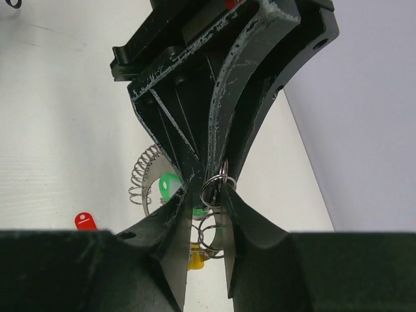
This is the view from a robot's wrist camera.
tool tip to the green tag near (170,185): 4.7 cm.
